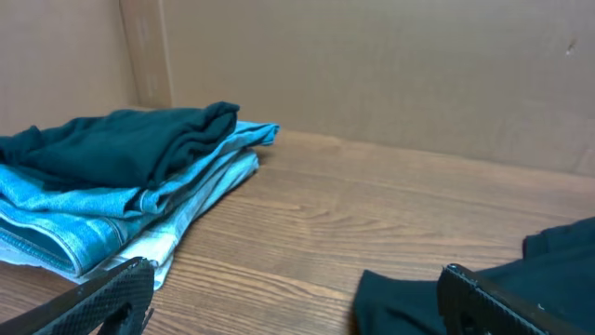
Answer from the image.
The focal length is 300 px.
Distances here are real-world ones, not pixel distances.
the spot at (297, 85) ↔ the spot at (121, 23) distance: 38.8 centimetres
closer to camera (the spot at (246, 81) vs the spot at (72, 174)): the spot at (72, 174)
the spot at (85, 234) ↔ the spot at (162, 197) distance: 6.6 centimetres
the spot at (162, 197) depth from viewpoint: 28.1 centimetres
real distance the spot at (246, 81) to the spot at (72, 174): 40.5 centimetres
